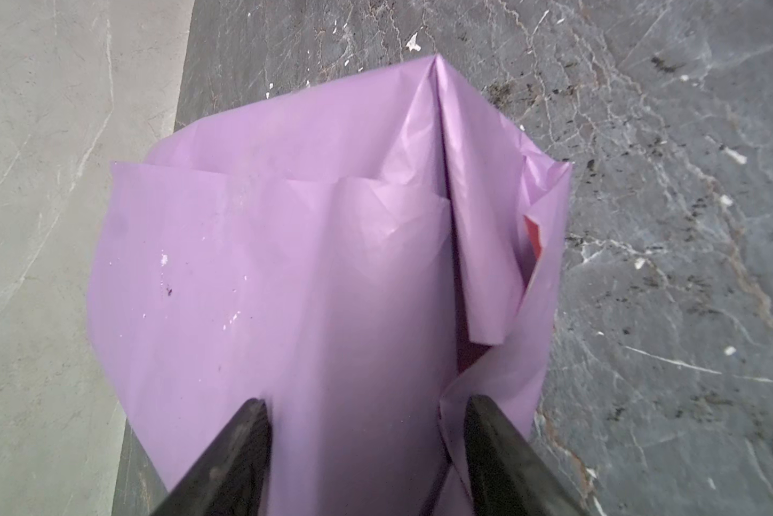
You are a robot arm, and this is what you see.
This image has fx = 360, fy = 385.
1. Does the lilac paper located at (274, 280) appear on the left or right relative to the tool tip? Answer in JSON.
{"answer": "left"}
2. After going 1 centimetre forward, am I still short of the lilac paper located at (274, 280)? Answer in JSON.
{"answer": true}
